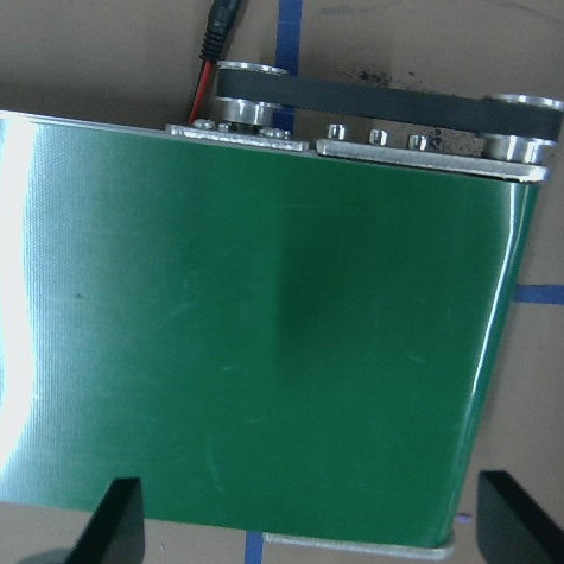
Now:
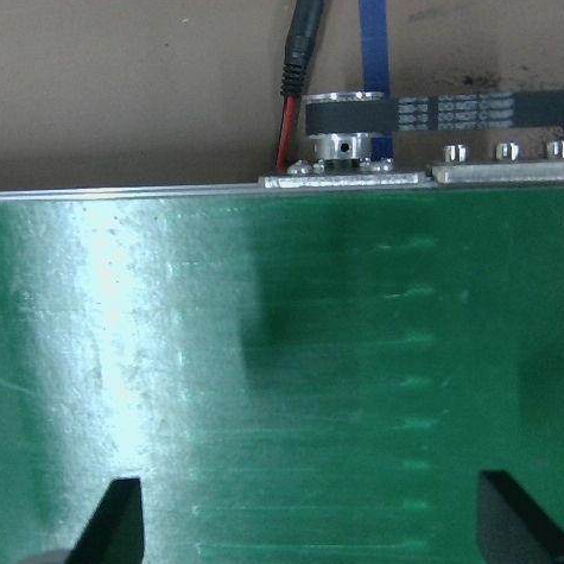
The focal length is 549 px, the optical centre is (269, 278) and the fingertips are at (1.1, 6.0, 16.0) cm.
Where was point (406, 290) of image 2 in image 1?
[286, 242]
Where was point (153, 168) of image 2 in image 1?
[71, 103]
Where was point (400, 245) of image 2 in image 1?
[281, 200]
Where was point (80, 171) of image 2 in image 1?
out of view
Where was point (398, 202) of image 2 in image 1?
[283, 164]
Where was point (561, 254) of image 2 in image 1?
[408, 227]
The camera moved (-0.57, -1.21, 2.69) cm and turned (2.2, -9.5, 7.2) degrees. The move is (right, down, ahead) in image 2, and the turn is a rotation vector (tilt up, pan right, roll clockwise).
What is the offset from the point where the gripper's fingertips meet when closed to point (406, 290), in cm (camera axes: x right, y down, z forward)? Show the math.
Same point in image 1: (286, 242)
Lens distortion: small
With the camera's turn undone = (286, 242) rotated by (-2.2, 9.5, -7.2) degrees = (375, 255)
Parallax in y = 255 − 290 = -35 px
Pixels from centre = 255 − 278 = -23 px
Depth = (focal length × move down − pixels from centre × move ahead) ÷ parallax = (549 × (-1.21) − (-23) × 2.69) ÷ (-35) = (-664.29 − (-61.87)) ÷ (-35) = -602.42 ÷ (-35) = 17.2 cm
Right of the camera = (x − centre x) × depth ÷ focal length = (406 − 269) × 17.2 ÷ 549 = 4.3 cm
Down from the camera = (y − centre y) × depth ÷ focal length = (290 − 278) × 17.2 ÷ 549 = 0.4 cm
Offset = (right, down, depth) − fingertips = (4.3, 0.4, 17.2) − (1.1, 6.0, 16.0) = (3.2, -5.6, 1.2) cm
Between the fingers? no
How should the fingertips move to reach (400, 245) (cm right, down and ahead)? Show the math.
Same point in image 1: (281, 200)
Lens distortion: small
With the camera's turn undone = (281, 200) rotated by (-2.2, 9.5, -7.2) degrees = (364, 214)
Parallax in x = 364 − 400 = -36 px
Pixels from centre = 364 − 269 = 95 px
Depth = (focal length × move right − pixels from centre × move ahead) ÷ parallax = (549 × (-0.57) − 95 × 2.69) ÷ (-36) = (-312.93 − 255.55) ÷ (-36) = -568.48 ÷ (-36) = 15.8 cm
Right of the camera = (x − centre x) × depth ÷ focal length = (400 − 269) × 15.8 ÷ 549 = 3.8 cm
Down from the camera = (y − centre y) × depth ÷ focal length = (245 − 278) × 15.8 ÷ 549 = -0.9 cm
Offset = (right, down, depth) − fingertips = (3.8, -0.9, 15.8) − (1.1, 6.0, 16.0) = (2.7, -6.9, -0.2) cm
Between the fingers? no
